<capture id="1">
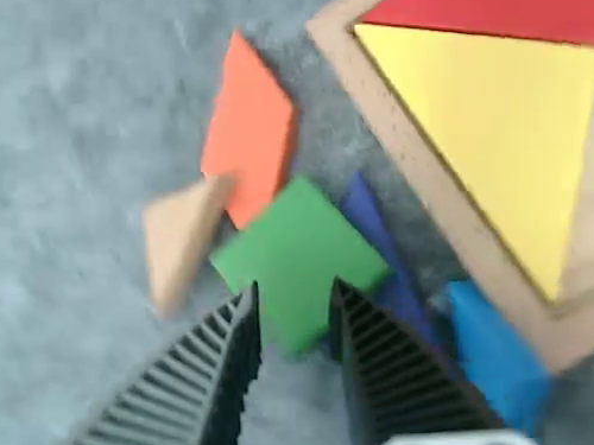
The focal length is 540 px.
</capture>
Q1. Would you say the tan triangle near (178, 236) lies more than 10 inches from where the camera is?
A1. No

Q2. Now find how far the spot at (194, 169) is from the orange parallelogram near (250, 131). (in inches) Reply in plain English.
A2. Roughly 0.9 inches.

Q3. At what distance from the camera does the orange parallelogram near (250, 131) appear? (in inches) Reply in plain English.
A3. It's 6.2 inches away.

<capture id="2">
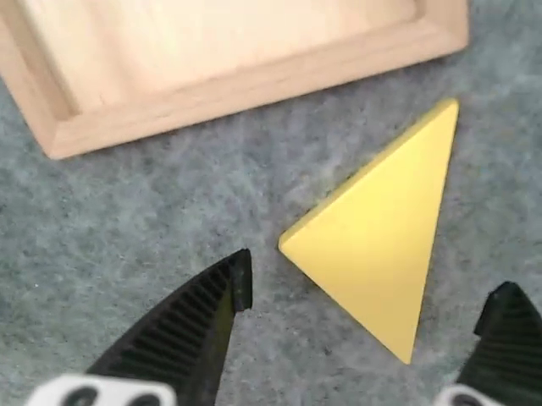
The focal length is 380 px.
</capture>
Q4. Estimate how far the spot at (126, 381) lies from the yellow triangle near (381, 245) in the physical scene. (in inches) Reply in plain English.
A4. About 3.0 inches.

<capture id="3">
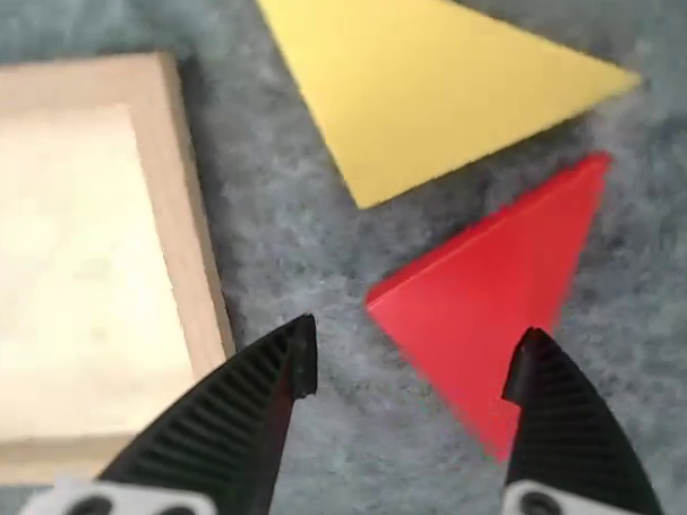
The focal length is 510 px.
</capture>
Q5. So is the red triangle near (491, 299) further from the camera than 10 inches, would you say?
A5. No

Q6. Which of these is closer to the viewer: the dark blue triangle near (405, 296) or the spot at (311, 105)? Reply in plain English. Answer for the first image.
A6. The dark blue triangle near (405, 296) is nearer the lens.

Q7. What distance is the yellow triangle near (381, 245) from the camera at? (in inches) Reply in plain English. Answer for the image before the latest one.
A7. Its depth is about 4.5 inches.

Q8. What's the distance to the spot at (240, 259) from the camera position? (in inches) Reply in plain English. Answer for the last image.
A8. About 5.5 inches.

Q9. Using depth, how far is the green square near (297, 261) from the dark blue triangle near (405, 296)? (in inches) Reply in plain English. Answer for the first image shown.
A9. They're about 1.2 inches apart.

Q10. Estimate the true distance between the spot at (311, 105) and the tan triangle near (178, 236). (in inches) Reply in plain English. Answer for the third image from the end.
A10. 2.2 inches

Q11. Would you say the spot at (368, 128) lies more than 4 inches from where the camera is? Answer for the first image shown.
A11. Yes

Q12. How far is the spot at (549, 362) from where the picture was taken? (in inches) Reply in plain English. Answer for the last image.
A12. Close to 4.2 inches.

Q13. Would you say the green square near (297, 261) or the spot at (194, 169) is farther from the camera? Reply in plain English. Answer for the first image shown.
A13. The spot at (194, 169).

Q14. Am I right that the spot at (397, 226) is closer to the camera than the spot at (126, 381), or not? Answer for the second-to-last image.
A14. No

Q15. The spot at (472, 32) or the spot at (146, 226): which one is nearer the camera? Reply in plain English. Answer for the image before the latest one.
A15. I'd say the spot at (472, 32).

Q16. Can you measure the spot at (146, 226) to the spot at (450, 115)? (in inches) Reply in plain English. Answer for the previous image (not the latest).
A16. 4.1 inches or so.

